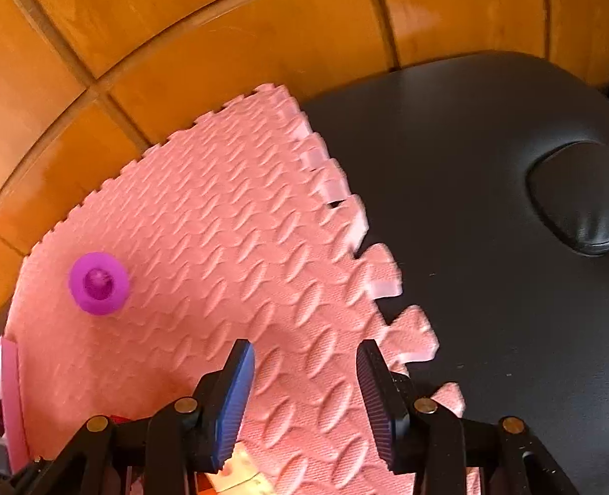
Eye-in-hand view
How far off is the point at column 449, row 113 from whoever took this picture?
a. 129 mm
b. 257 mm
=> b
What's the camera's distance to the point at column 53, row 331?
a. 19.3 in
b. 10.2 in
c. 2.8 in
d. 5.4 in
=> b
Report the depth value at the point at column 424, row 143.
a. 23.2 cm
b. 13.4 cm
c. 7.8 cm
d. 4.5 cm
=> a
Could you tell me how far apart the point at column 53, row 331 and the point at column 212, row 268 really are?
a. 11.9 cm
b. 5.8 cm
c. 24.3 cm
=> c
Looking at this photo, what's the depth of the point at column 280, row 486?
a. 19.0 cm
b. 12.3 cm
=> b
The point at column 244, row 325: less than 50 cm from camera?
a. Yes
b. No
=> a
